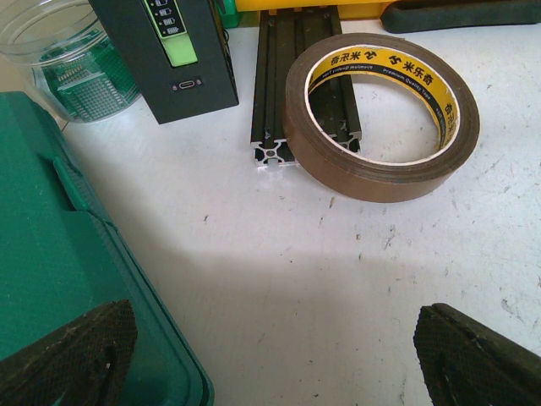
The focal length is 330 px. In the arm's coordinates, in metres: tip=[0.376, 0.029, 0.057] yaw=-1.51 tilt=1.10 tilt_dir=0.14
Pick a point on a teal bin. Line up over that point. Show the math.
Teal bin: at (68, 262)
Where the gripper would land: (296, 360)
Gap right in the picture ~ -0.078 m
Gap up in the picture ~ 0.025 m
Picture right, in the arm's axes = (cos(yaw), sin(yaw)) = (cos(-1.51), sin(-1.51)) = (0.061, -0.998)
Picture up, in the arm's axes = (-sin(yaw), cos(yaw)) = (0.998, 0.061)
Move = gap right * picture right + gap up * picture up = -0.078 * (0.061, -0.998) + 0.025 * (0.998, 0.061) = (0.020, 0.079) m
Target = tip + move = (0.376, 0.029) + (0.020, 0.079) = (0.396, 0.108) m
Length of the move = sqrt(0.020**2 + 0.079**2) = 0.081 m
Lined up already (within 0.02 m)? 0.081 >= 0.02, so no
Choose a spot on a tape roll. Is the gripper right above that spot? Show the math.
Tape roll: at (391, 58)
Where the gripper would land: (296, 360)
Gap right in the picture ~ 0.062 m
Gap up in the picture ~ 0.148 m
Picture right, in the arm's axes = (cos(yaw), sin(yaw)) = (cos(-1.51), sin(-1.51)) = (0.061, -0.998)
Picture up, in the arm's axes = (-sin(yaw), cos(yaw)) = (0.998, 0.061)
Move = gap right * picture right + gap up * picture up = 0.062 * (0.061, -0.998) + 0.148 * (0.998, 0.061) = (0.151, -0.053) m
Target = tip + move = (0.376, 0.029) + (0.151, -0.053) = (0.527, -0.024) m
Length of the move = sqrt(0.151**2 + (-0.053)**2) = 0.160 m
Lined up (within 0.02 m)? 0.160 >= 0.02, so no
